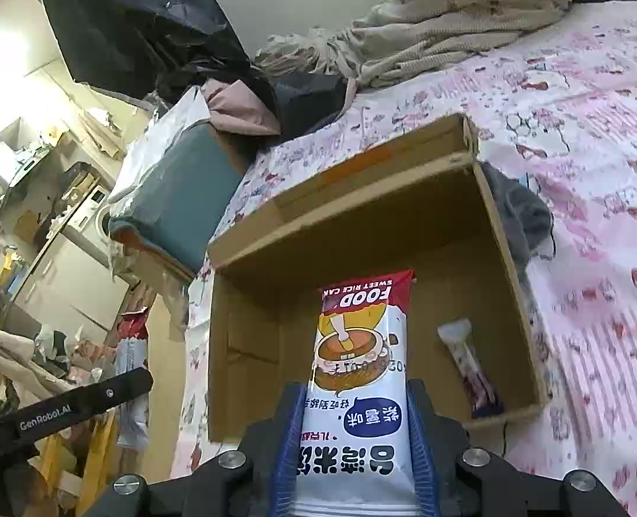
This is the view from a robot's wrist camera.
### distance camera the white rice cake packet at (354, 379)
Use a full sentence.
The image puts the white rice cake packet at (354, 379) at a depth of 11.0 cm.

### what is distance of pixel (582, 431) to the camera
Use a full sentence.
In this image, the depth of pixel (582, 431) is roughly 19.0 cm.

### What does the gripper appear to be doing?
It seems to be moving a packaged snack into or out of an open cardboard box.

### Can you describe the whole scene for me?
A black and blue gripper holds a red and white food packet in front of an open cardboard box on pink and white patterned bedding. A small wrapped item sits inside the box, and a knitted blanket lies behind it. The room on the left looks cluttered, with a blue-grey seat or container and various household items.

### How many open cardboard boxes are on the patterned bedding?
One box

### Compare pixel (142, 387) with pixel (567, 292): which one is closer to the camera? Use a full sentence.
Of pixel (142, 387) and pixel (567, 292), the shallower in depth is pixel (142, 387).

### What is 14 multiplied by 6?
14 multiplied by 6 is 84.

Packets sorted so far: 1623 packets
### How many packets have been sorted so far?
So far, 1623 packets have been sorted.

